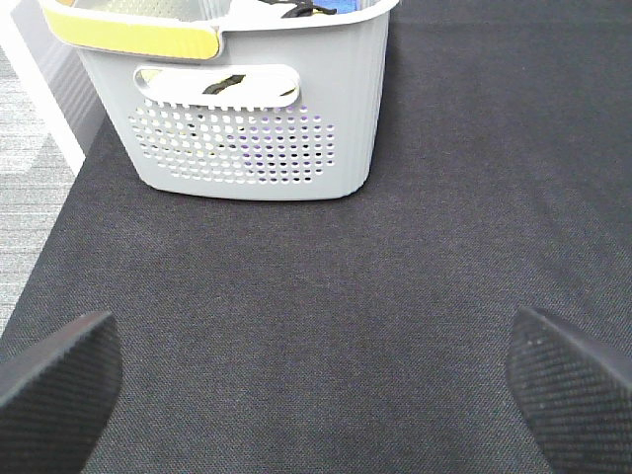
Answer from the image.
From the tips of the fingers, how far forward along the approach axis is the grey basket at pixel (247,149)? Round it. 29 centimetres.
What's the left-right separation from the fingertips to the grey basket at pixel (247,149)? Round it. Left 5 centimetres.
